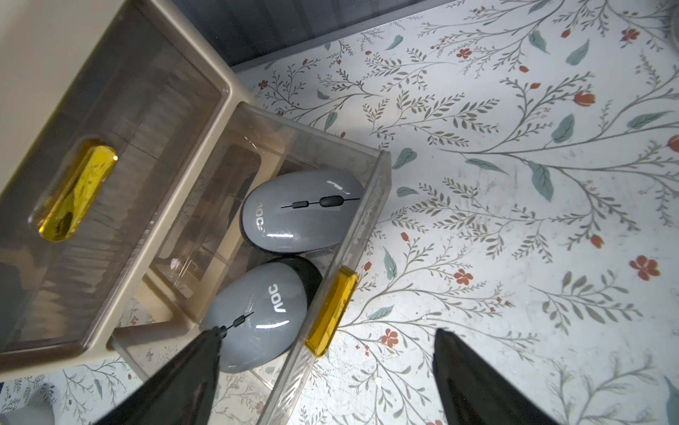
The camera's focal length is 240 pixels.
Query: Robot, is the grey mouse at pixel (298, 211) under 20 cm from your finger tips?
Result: yes
